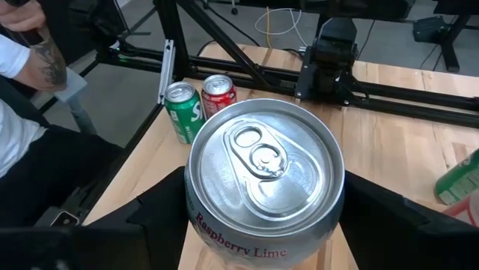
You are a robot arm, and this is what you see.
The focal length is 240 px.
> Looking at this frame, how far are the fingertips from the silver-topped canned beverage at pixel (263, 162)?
around 27 mm
